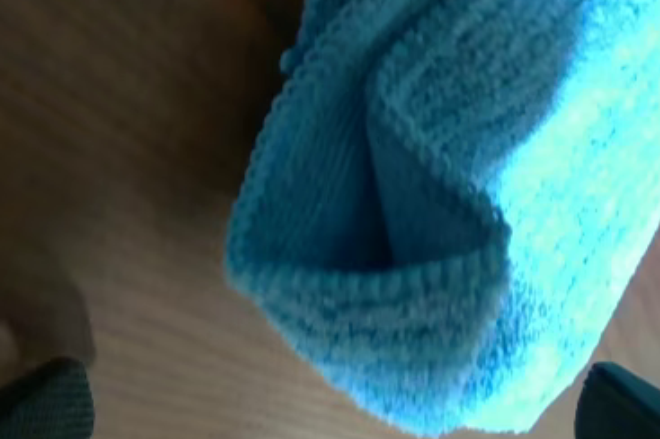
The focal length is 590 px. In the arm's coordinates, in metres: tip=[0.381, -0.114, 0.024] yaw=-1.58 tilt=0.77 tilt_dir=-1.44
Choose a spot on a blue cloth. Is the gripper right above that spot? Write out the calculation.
Blue cloth: at (473, 153)
Where the gripper would land: (304, 376)
Offset right in the picture ≈ 0.032 m
Offset up in the picture ≈ 0.034 m
Picture right, in the arm's axes = (cos(yaw), sin(yaw)) = (cos(-1.58), sin(-1.58)) = (-0.009, -1.000)
Picture up, in the arm's axes = (-sin(yaw), cos(yaw)) = (1.000, -0.009)
Move = offset right · picture right + offset up · picture up = 0.032 · (-0.009, -1.000) + 0.034 · (1.000, -0.009) = (0.034, -0.032) m
Goal = tip + move = (0.381, -0.114) + (0.034, -0.032) = (0.415, -0.146) m
Distance to move = √(0.034² + (-0.032)²) = 0.047 m
Lined up (within 0.02 m)? 0.047 ≥ 0.02, so no
